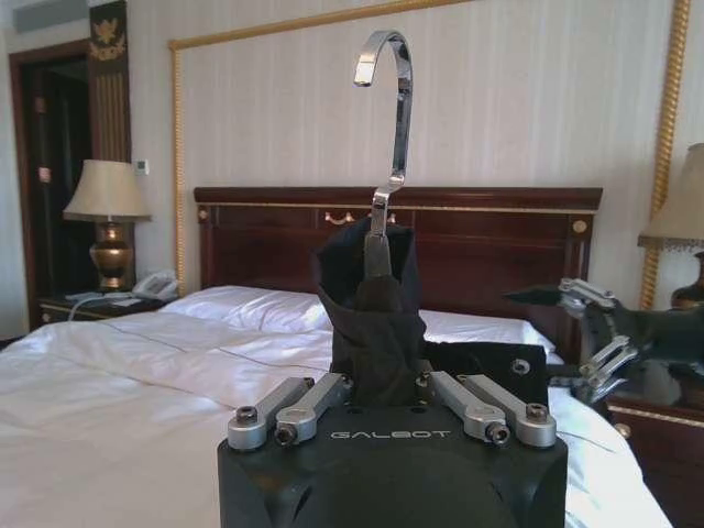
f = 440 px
Estimate how far from the lens point (210, 72) is.
=> 2.34 m
Camera-to-point (122, 261) range?
=> 2.47 m
Between point (316, 85) and point (163, 209), what's closest to the camera?
=> Point (316, 85)
Range to point (432, 223)?
=> 1.88 m
how much further back is point (439, 48) compared to point (215, 349)
=> 0.56 m
Tell me how far it is between point (316, 85) and point (122, 261).
=> 1.47 m
Measure point (439, 48) to point (163, 209), straight line.
=> 1.78 m
